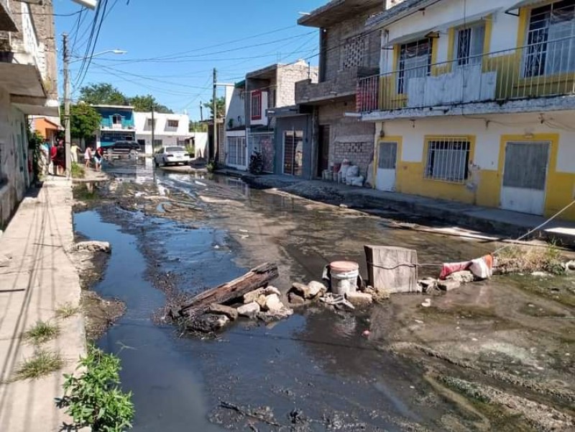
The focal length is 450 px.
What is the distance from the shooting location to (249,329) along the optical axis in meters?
5.74

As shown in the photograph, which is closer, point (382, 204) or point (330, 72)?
point (382, 204)

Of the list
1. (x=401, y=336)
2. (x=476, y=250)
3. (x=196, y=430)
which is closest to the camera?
(x=196, y=430)

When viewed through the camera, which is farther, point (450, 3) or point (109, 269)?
point (450, 3)

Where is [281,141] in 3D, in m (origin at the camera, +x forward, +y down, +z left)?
(28.81, -4.72, 0.39)

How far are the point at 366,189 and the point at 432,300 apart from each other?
13587mm

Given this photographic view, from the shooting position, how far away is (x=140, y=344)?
5.25 meters

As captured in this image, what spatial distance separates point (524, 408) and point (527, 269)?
5.11 m

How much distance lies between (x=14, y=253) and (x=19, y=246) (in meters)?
0.54

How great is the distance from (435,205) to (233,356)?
1183cm

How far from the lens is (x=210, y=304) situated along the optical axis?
19.9 feet

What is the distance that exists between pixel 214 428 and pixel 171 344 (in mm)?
1718

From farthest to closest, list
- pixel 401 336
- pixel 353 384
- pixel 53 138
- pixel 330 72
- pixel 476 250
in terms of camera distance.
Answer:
pixel 53 138 → pixel 330 72 → pixel 476 250 → pixel 401 336 → pixel 353 384

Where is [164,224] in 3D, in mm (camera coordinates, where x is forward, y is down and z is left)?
(12617, 230, 3428)

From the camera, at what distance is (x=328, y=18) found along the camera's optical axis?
2291 cm

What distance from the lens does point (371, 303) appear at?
664 cm

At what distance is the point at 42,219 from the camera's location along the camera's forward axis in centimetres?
1167

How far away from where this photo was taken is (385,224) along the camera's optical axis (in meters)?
13.4

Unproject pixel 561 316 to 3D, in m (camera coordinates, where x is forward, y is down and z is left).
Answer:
(6.25, 1.38, -3.78)

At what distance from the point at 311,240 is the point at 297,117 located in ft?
55.2

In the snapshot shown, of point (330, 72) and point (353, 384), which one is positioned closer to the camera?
point (353, 384)

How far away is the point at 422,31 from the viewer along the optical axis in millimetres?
16688

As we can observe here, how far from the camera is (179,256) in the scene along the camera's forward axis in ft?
30.1
